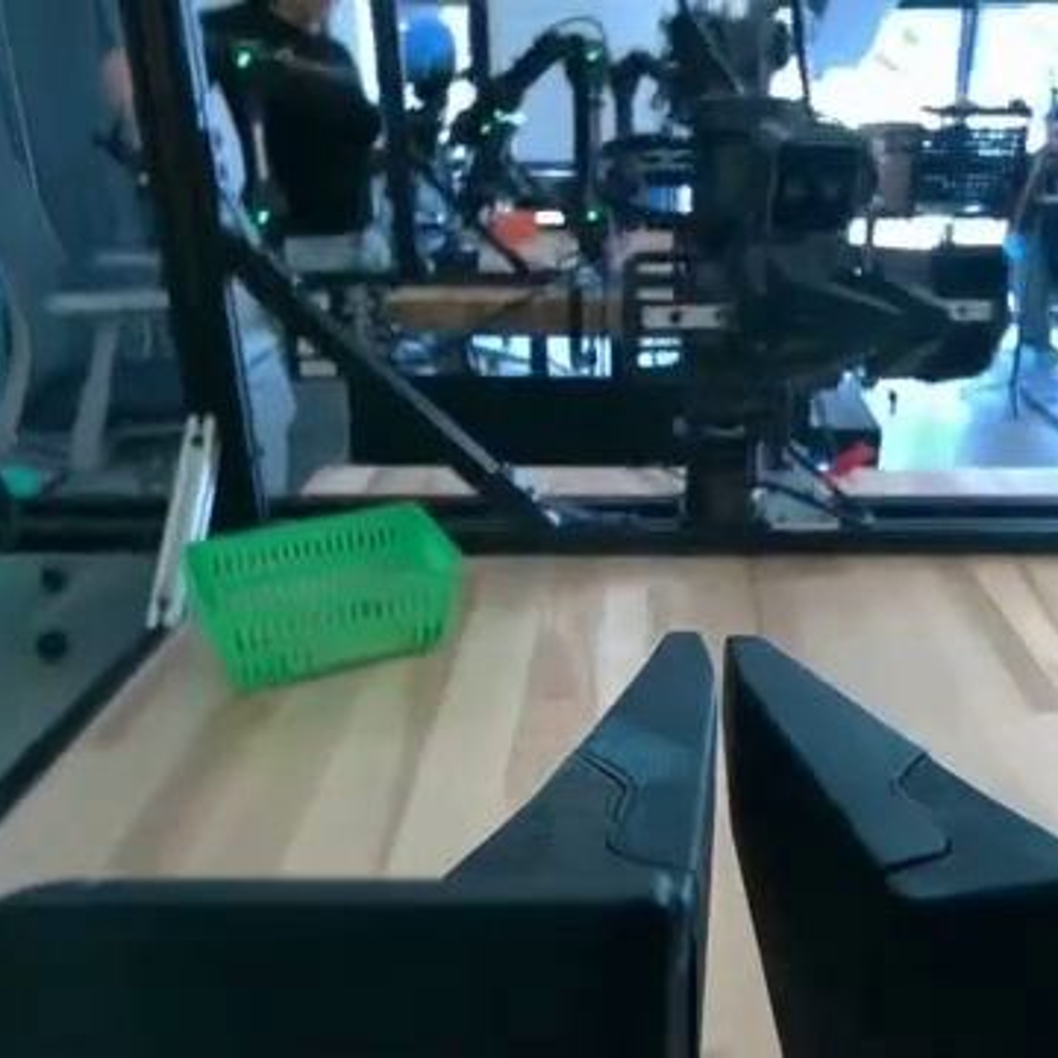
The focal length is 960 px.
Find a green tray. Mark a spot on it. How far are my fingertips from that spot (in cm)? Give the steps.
Where the fingertips would meet: pixel (736, 693), depth ≈ 10.9 cm
Green tray: pixel (327, 592), depth ≈ 55.3 cm
Ahead = object depth - fingertip depth = 55.3 - 10.9 = 44.4 cm
Right of the fingertips ≈ -19.2 cm
Down from the fingertips ≈ 1.8 cm
Straight-line distance = √(ahead² + right² + down²) = √(44.4² + (-19.2)² + 1.8²) = 48.4 cm
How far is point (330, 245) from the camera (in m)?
2.04
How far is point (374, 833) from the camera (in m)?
0.44
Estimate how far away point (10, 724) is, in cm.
202.3
